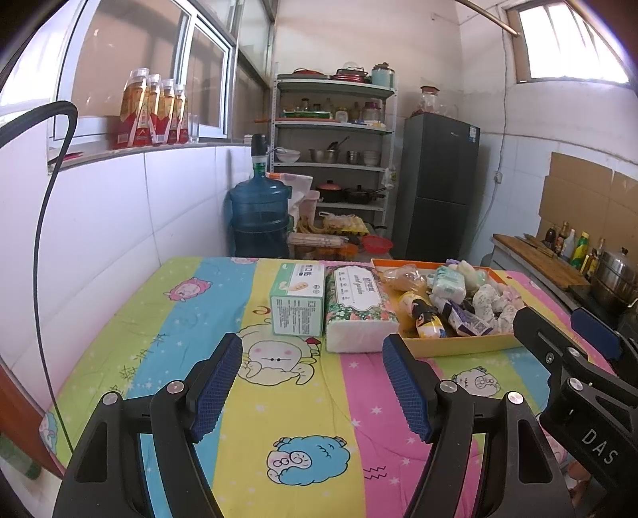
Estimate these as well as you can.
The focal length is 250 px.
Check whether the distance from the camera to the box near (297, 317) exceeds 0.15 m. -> Yes
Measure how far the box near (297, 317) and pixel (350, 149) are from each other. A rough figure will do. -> ~219 cm
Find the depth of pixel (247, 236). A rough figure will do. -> ~106 cm
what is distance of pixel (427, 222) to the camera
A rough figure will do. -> ~189 cm
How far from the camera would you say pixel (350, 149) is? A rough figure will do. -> ~209 cm
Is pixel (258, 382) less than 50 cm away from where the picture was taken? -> Yes
